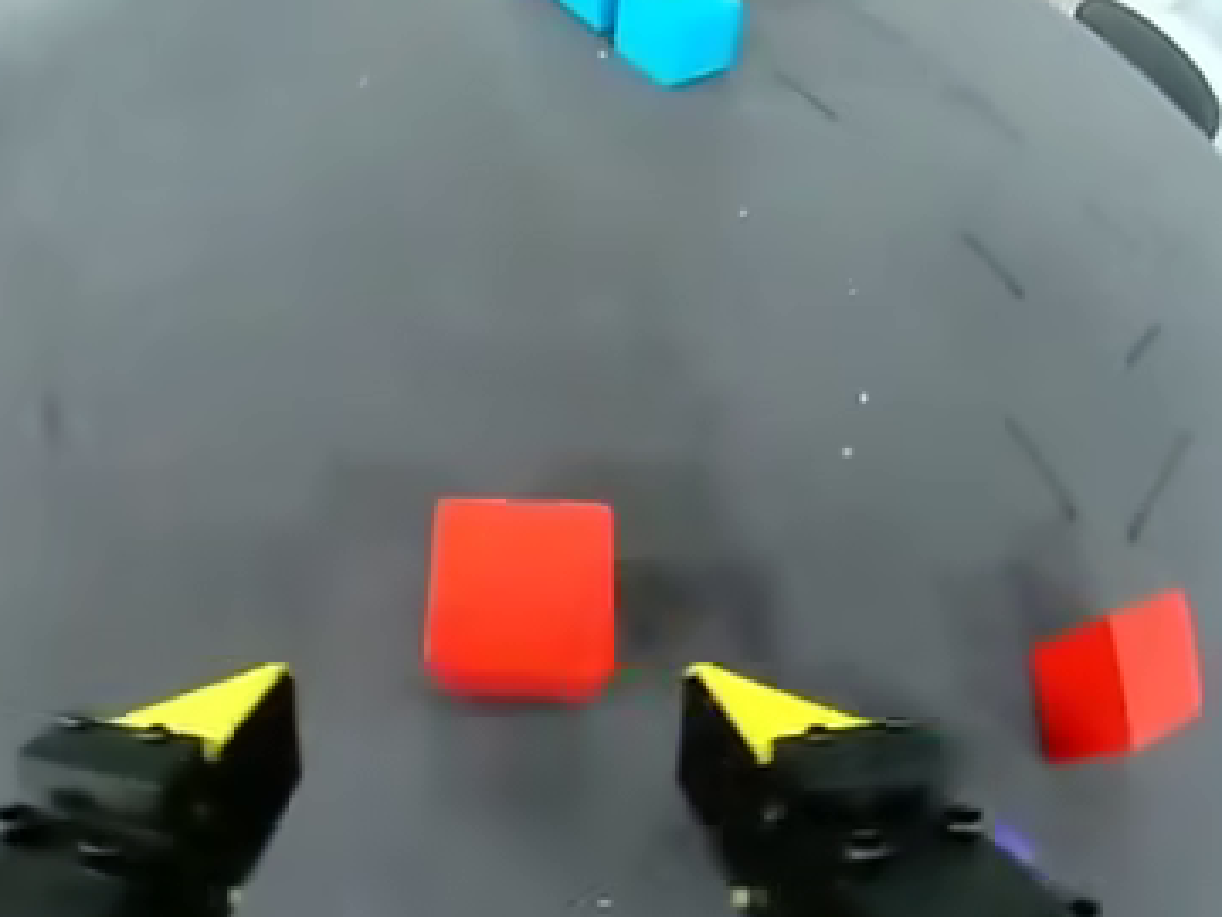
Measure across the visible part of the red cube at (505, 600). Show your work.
True span ≈ 3.0 cm
Edges: (427, 598), (617, 603)
Span in the image = √((617 - 427)² + (603 - 598)²) = 190 px
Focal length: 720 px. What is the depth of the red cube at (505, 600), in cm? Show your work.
Depth = focal length × true span / span in the image = 720 × 3.0 / 190 = 11.4 cm
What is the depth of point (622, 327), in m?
0.173
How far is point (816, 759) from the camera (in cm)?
7.2
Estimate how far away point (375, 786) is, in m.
0.125
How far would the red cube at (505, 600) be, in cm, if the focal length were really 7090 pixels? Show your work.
Depth = focal length × true span / span in the image = 7090 × 3.0 / 190 = 111.9 cm
